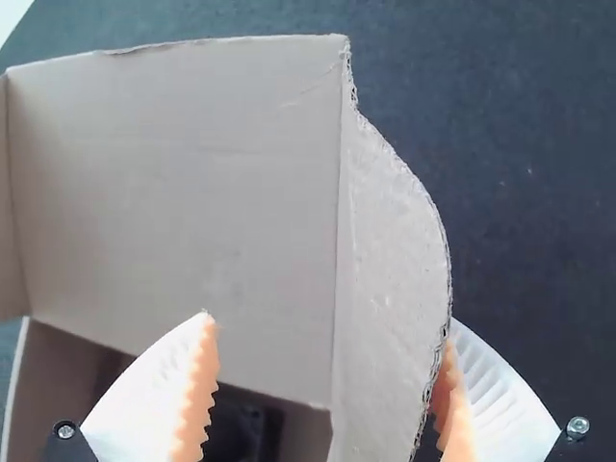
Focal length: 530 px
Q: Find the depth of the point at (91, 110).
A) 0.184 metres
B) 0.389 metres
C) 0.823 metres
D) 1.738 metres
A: A
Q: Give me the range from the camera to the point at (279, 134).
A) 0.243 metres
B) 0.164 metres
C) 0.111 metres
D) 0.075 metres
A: B
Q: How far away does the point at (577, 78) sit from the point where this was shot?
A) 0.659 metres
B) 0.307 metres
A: B
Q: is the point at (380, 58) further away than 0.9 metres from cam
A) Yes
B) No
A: B
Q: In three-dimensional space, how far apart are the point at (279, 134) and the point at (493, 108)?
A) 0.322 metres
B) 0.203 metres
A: B
